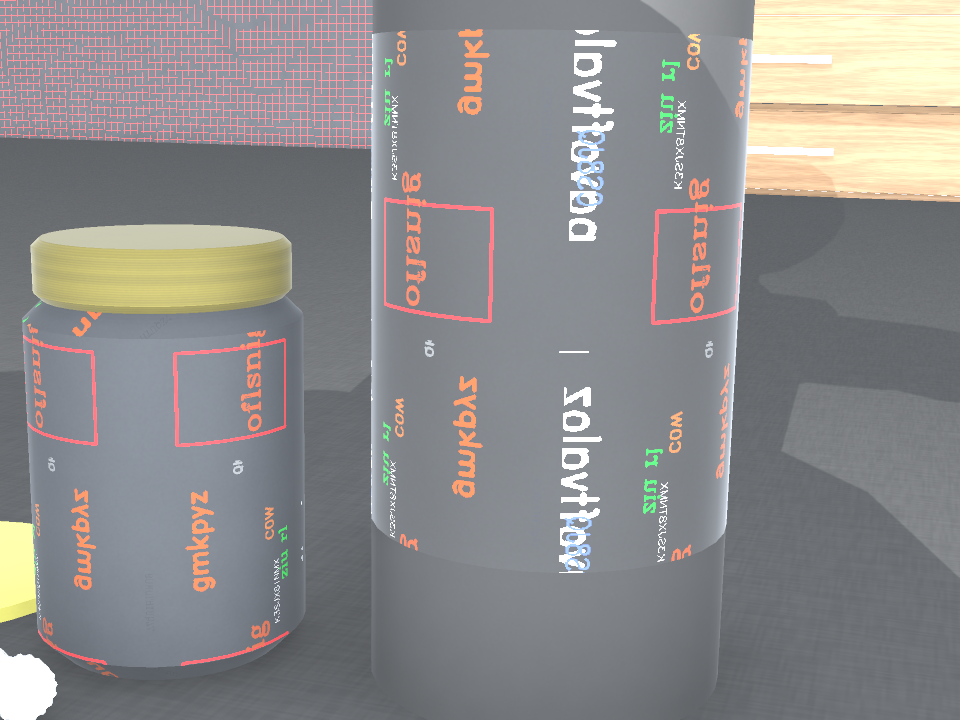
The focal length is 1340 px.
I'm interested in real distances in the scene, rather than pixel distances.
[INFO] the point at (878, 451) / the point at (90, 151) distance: 278 cm
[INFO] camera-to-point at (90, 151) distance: 307 cm
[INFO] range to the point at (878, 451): 56 cm
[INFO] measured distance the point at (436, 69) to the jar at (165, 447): 11 cm
